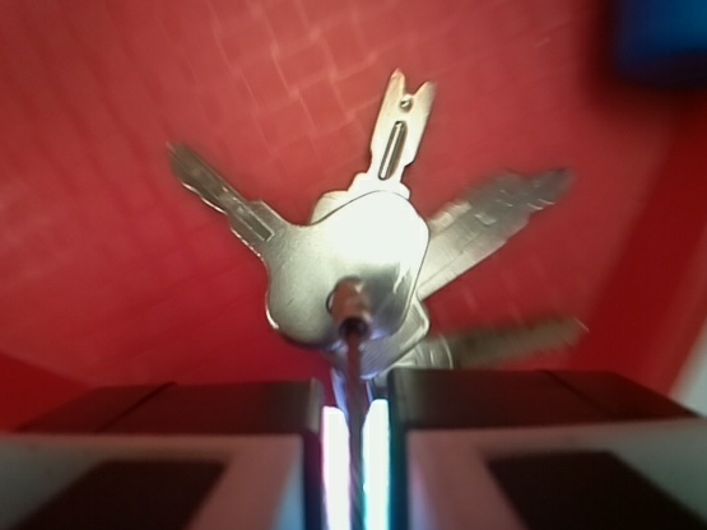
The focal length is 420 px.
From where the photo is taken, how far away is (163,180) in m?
0.085

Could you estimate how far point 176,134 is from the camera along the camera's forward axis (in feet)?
0.274

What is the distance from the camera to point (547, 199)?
94mm

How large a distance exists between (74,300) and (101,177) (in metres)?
0.028

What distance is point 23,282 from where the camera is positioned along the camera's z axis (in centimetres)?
8.6

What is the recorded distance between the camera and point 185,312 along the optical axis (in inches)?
3.65

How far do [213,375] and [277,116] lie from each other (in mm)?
60

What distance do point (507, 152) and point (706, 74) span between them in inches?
1.52

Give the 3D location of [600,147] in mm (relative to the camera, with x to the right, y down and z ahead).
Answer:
(55, -26, 92)

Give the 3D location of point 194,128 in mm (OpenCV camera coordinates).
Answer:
(-33, -28, 84)

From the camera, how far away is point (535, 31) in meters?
0.086

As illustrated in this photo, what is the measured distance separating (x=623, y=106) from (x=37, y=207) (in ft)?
0.422

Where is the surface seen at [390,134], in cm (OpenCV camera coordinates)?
(0.8, -2.7, 8.8)

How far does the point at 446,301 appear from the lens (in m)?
0.094

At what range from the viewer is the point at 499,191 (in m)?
0.092

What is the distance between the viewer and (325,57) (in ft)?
0.273

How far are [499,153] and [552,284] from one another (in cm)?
3.3
